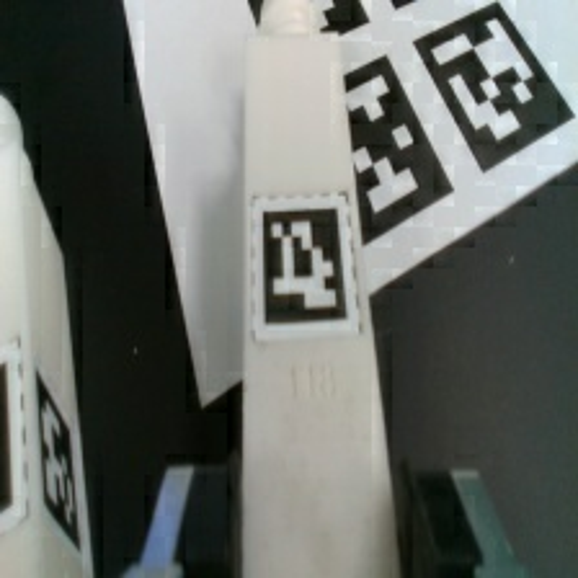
(1) Are the camera and the spot at (507, 522) separated by more than 2 inches?
Solution: yes
(2) Between the spot at (32, 91) and the spot at (372, 264), what's closest to the camera?
Solution: the spot at (372, 264)
(3) Does the camera see the spot at (94, 455) at a greater distance than the spot at (532, 138)?
Solution: no
